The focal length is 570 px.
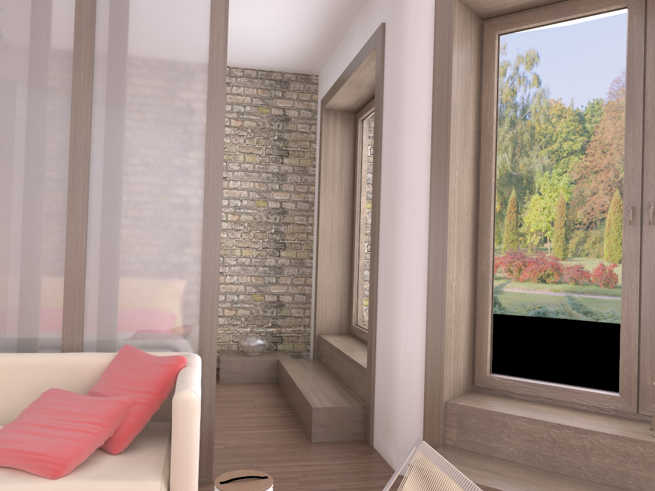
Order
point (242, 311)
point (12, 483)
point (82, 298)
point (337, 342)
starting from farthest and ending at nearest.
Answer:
point (242, 311), point (337, 342), point (82, 298), point (12, 483)

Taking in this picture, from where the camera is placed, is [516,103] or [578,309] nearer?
[578,309]

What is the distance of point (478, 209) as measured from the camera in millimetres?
3478

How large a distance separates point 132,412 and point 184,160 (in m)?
1.38

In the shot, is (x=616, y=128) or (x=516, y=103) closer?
(x=616, y=128)

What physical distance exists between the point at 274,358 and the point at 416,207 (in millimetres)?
2874

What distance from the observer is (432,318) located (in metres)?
3.20

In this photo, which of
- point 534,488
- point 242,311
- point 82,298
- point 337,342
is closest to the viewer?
point 534,488

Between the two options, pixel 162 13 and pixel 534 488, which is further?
pixel 162 13

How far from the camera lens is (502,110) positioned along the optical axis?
340 centimetres

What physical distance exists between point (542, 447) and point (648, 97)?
1867 mm

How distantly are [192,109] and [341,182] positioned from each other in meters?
2.78

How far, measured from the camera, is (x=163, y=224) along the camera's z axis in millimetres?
3096

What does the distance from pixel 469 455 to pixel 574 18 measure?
8.09ft

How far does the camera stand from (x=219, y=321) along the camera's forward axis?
5.93 meters

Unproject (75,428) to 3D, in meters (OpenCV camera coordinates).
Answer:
(-0.99, 0.72, 2.22)

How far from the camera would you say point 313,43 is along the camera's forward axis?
5.25m

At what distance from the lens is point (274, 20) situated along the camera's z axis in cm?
477

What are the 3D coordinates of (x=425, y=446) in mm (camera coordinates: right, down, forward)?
(271, 556, 1566)

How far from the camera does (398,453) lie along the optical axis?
334 centimetres

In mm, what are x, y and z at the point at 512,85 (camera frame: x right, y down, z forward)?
(1097, -949, 3373)

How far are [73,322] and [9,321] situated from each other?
33 centimetres

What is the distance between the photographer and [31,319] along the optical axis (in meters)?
2.99
